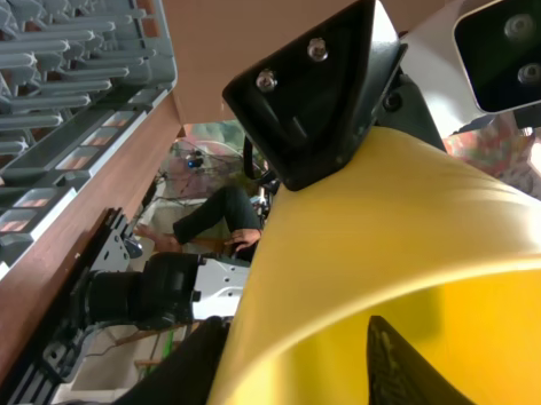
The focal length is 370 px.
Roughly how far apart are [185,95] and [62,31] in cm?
45.6

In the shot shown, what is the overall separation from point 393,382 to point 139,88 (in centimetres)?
56.7

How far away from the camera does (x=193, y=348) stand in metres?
0.074

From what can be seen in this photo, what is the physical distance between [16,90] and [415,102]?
404 mm

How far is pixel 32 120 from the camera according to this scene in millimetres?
345

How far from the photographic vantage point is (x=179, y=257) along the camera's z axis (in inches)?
18.15

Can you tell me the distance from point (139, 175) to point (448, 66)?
1.999ft

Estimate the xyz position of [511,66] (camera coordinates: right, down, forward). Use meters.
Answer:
(0.097, -0.055, 0.142)

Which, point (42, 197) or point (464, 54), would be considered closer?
point (464, 54)

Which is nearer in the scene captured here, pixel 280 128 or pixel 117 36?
pixel 280 128

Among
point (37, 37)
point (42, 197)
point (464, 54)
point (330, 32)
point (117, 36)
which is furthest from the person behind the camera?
point (117, 36)

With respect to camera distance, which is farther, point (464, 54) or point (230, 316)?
point (230, 316)

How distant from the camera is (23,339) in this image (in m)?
0.410

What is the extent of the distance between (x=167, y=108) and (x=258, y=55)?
226 millimetres

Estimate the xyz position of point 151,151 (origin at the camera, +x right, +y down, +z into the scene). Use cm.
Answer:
(-22.8, -9.9, 73.9)

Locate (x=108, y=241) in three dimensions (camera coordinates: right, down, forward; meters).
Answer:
(-0.224, 0.055, 0.533)

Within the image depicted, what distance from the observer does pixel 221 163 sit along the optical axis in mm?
2683

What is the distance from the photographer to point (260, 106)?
0.131 meters

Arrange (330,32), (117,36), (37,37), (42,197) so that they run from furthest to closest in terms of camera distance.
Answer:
(117,36), (37,37), (42,197), (330,32)

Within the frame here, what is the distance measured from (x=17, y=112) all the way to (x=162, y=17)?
0.290 m

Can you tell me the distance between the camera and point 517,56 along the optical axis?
13.9 centimetres

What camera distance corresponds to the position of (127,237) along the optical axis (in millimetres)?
580

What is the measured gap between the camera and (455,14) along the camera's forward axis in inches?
5.83
